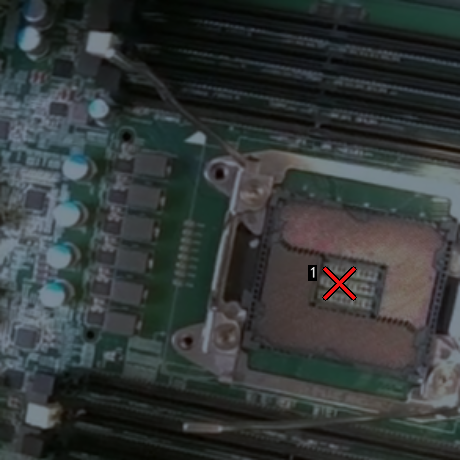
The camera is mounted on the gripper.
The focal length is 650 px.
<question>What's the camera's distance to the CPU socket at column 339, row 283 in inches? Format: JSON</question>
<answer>{"result_in": 8.2}</answer>
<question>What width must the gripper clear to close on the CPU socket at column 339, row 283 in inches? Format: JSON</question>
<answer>{"result_in": 2.3}</answer>
